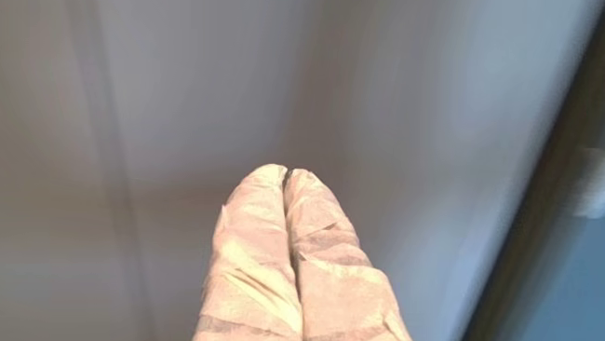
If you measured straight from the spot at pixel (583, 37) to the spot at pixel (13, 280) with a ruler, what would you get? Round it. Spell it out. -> Seventy-six centimetres.
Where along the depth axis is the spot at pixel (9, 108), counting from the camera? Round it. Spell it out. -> Sixty-one centimetres.
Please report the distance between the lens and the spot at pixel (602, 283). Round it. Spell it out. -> Ninety-two centimetres.
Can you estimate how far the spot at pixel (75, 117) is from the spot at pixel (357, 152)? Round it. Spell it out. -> Thirty-four centimetres.
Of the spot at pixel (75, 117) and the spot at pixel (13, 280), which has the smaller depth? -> The spot at pixel (75, 117).
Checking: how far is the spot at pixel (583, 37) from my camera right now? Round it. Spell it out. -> Seventy-three centimetres.
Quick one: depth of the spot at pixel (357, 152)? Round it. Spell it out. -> Seventy-seven centimetres.
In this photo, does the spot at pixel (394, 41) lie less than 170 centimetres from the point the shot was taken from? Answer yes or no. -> Yes.
